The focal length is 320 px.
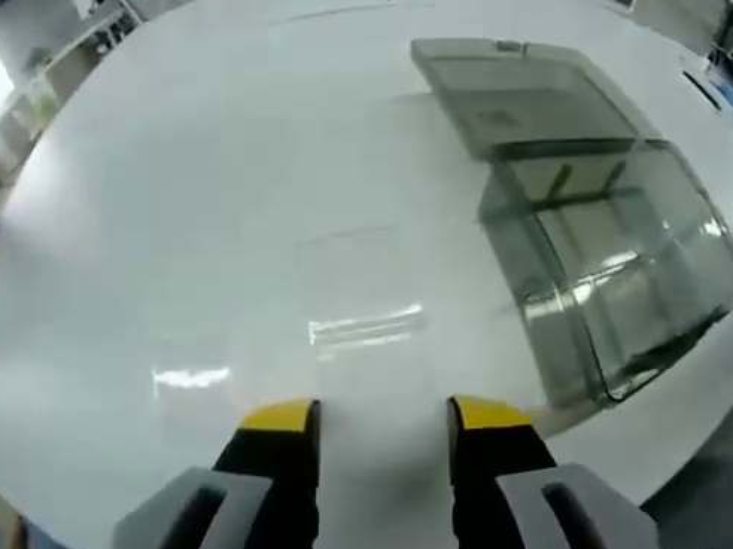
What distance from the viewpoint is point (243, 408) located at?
129mm

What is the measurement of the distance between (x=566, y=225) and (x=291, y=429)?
6.81 inches

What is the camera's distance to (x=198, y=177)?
0.633ft

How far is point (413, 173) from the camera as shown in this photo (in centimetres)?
18.0

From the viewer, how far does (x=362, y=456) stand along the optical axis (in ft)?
0.39

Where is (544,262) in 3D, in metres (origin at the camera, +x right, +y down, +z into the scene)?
(0.066, -0.004, 0.105)

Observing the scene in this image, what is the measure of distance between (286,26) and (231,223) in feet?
1.08

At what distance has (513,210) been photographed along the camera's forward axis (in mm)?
119

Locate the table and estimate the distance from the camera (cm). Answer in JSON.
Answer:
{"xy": [185, 214], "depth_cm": 18.0}

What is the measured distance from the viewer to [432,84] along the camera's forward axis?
16.0cm

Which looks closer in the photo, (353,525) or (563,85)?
(353,525)

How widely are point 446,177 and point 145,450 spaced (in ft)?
0.76

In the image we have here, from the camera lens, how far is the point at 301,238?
0.17 metres

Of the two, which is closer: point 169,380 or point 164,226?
point 169,380

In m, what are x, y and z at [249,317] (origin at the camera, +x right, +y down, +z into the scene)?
(-0.057, 0.021, 0.148)

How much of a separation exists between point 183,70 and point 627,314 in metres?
0.49

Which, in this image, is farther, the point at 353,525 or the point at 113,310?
the point at 113,310

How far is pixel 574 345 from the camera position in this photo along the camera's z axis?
0.299 feet
